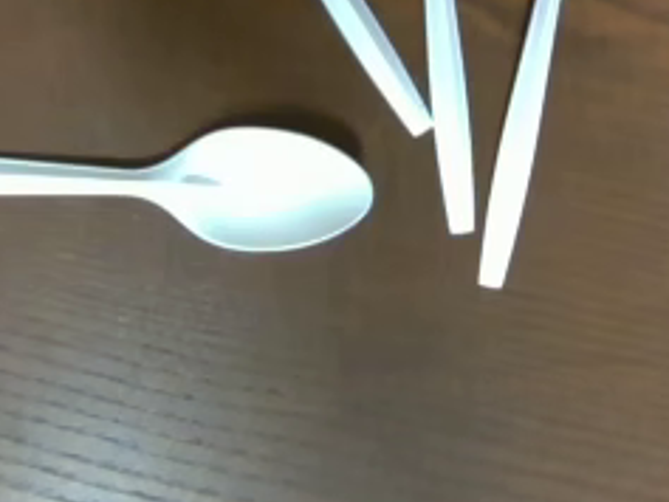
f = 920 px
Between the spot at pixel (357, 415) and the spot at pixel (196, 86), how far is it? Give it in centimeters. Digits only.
12
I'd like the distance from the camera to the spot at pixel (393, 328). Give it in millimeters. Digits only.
297
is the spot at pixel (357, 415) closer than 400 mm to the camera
yes
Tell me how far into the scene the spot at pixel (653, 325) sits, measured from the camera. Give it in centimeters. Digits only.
31
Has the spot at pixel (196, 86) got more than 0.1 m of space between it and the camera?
yes
